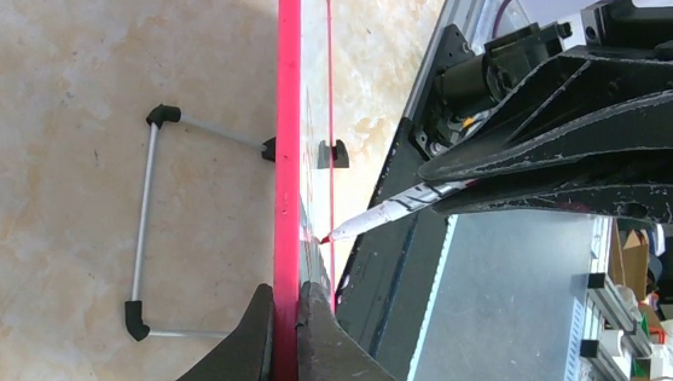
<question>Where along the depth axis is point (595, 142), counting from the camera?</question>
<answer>7.7 in</answer>
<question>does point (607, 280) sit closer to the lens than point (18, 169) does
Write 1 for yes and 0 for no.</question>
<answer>0</answer>
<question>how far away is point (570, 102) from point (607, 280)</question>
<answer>30.8 in</answer>
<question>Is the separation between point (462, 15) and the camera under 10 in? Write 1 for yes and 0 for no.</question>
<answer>0</answer>
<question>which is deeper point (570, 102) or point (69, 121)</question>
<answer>point (69, 121)</answer>
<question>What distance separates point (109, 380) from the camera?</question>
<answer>11.6 in</answer>
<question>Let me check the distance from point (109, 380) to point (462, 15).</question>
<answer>24.6 in</answer>
